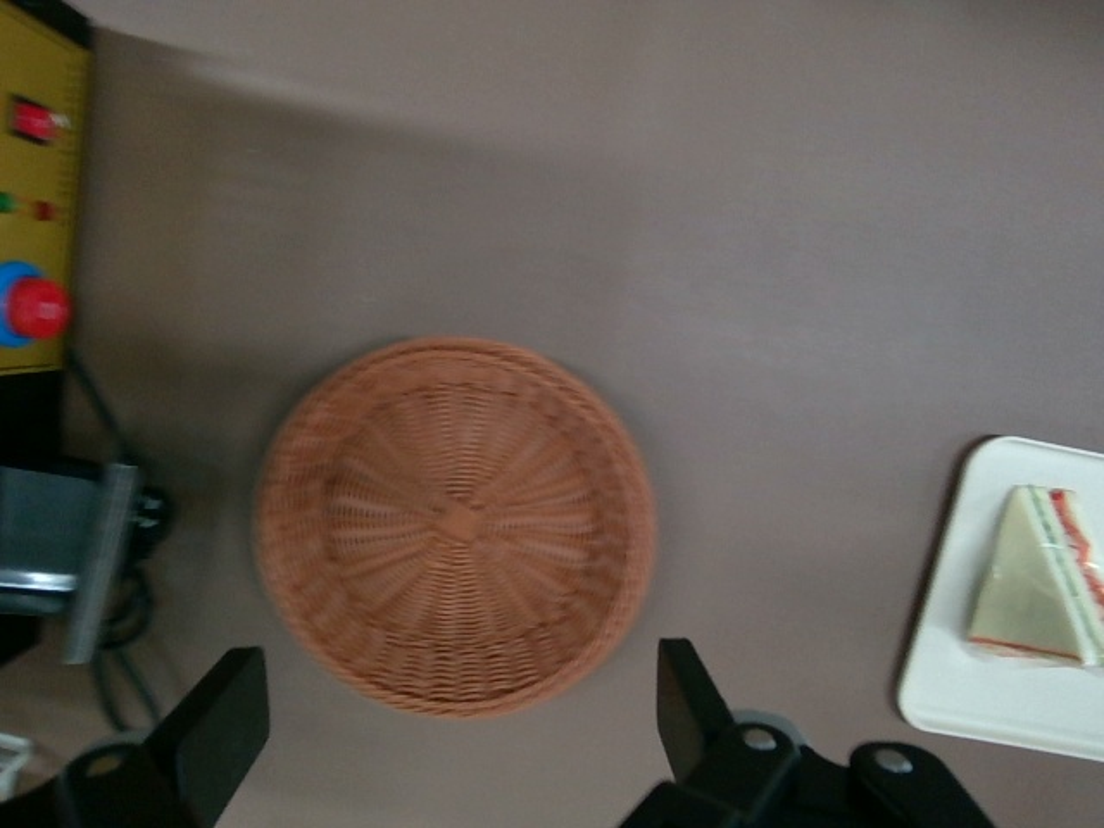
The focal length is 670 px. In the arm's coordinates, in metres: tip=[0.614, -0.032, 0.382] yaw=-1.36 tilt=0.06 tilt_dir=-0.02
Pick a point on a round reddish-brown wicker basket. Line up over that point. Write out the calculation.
Round reddish-brown wicker basket: pixel (457, 509)
Spot straight below the gripper: (532, 438)
Error right in the image: about -0.060 m
Error up in the image: about -0.057 m
Image right, in the arm's axes = (cos(yaw), sin(yaw)) = (cos(-1.36), sin(-1.36)) = (0.209, -0.978)
Image up, in the arm's axes = (-sin(yaw), cos(yaw)) = (0.978, 0.209)
Move = error right * image right + error up * image up = -0.060 * (0.209, -0.978) + (-0.057) * (0.978, 0.209) = (-0.068, 0.047) m
New position = tip + move = (0.614, -0.032) + (-0.068, 0.047) = (0.546, 0.015) m
Distance to move = sqrt((-0.068)^2 + 0.047^2) = 0.083 m
Lined up before the move (within 0.02 m)? 0.083 >= 0.02, so no
